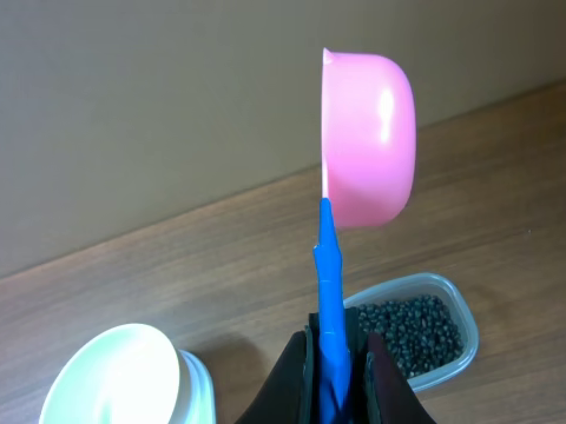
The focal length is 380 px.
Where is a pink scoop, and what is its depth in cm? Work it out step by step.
Pixel: (368, 99)
Endpoints: (369, 54), (369, 225)
Size in pixels = 225 - 54 = 171 px
Physical size: about 6.6 cm
Distance from the camera = focal length * physical size / size in pixels = 380 * 6.6 / 171 = 14.7 cm
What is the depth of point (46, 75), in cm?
45.5
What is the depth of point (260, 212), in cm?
65.7
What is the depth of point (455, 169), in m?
0.622
